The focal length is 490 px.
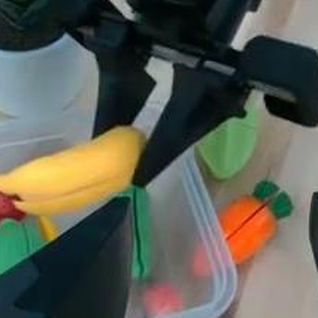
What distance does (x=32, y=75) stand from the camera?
0.40m

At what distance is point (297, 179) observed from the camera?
41.8 centimetres

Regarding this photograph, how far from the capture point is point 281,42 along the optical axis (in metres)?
0.25

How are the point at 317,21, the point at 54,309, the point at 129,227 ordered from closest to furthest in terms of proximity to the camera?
the point at 54,309 → the point at 129,227 → the point at 317,21

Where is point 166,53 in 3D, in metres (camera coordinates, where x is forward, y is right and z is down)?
(0.296, 0.005, -0.066)

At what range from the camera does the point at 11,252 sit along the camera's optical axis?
1.042 ft

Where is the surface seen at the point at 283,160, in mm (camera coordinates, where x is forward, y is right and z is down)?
(430, 111, 1)

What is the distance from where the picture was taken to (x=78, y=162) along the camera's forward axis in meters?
0.26

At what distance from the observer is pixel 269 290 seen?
35.7 centimetres

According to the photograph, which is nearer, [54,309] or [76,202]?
[54,309]

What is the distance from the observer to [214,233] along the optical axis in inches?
12.07

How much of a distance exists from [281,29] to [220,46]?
0.990 ft

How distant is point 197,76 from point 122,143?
5.6 cm

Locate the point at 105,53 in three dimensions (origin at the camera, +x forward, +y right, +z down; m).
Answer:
(0.295, -0.033, -0.065)

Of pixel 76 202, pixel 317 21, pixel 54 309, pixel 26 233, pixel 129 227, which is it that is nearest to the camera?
pixel 54 309

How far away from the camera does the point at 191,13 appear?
26.8 centimetres

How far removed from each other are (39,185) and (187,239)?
0.14 m

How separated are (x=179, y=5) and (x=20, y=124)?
0.15 meters

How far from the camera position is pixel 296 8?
0.57 m

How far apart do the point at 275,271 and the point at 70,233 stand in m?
0.31

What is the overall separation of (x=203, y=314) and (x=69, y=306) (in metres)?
0.22
